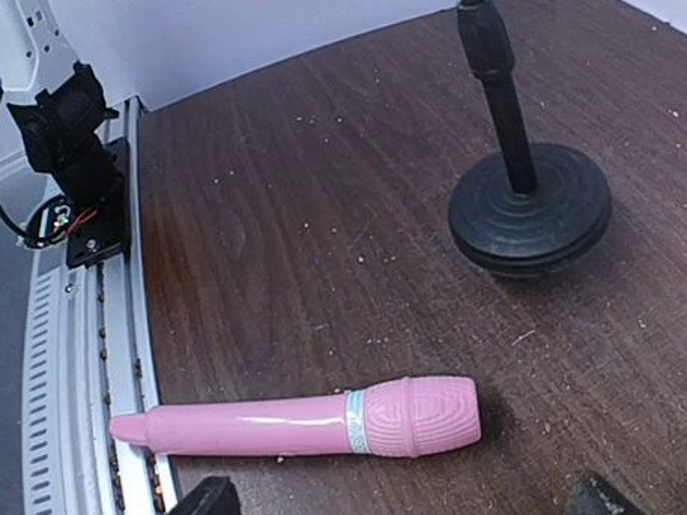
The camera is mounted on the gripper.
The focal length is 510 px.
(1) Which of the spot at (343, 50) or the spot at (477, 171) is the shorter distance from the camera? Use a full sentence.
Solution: Of the spot at (477, 171) and the spot at (343, 50), the one nearer the lens is the spot at (477, 171).
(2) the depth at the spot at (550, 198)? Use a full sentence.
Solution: The z-distance from the camera to the spot at (550, 198) is 29.3 centimetres.
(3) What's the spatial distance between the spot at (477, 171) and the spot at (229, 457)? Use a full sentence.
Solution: The Euclidean distance from the spot at (477, 171) to the spot at (229, 457) measures 24.8 centimetres.
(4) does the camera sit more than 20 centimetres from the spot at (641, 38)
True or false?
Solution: true
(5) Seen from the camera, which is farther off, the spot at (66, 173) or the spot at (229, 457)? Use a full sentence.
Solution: Given the spot at (66, 173) and the spot at (229, 457), the farther one from the lens is the spot at (66, 173).
